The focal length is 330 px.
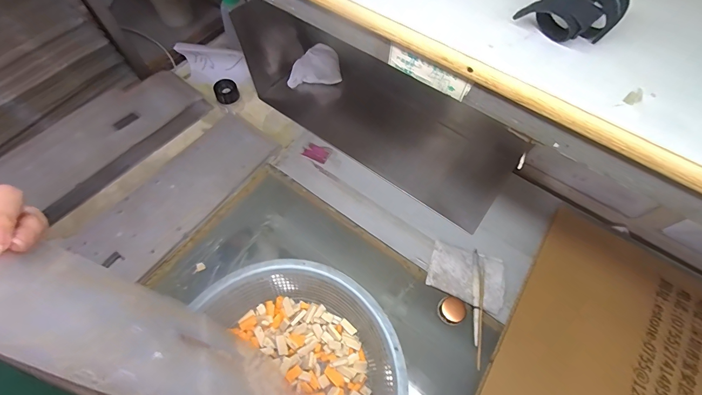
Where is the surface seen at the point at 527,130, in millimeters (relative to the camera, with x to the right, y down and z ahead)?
(111, -42, 209)

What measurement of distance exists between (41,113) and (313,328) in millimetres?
527

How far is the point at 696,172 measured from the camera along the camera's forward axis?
0.166m

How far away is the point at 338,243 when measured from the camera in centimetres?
51.7

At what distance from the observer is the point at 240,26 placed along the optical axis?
523 mm

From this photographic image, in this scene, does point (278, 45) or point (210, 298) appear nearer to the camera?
point (210, 298)

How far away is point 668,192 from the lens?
0.613ft

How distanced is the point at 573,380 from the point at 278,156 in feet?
1.711

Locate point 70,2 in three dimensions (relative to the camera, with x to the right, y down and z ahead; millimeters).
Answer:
(-411, -286, 486)

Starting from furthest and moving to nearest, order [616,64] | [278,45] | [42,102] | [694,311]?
[278,45], [42,102], [694,311], [616,64]

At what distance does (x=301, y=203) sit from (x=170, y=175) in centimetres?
20.4

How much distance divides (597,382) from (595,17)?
16.98 inches

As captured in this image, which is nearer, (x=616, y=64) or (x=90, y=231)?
(x=616, y=64)

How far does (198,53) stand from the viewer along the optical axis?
1.948ft

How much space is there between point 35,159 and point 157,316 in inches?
16.26

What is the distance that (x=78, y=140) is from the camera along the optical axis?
506 mm

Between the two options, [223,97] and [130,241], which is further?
[223,97]

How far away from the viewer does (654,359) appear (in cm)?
42.9

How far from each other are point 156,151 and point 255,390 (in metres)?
0.402

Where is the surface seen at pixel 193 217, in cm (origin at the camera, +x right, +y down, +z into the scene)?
(-23.4, 2.9, 49.3)

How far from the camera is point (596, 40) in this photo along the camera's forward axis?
0.657 ft

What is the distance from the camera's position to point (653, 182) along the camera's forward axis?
0.186m

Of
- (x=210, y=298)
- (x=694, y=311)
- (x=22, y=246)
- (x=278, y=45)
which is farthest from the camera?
(x=278, y=45)
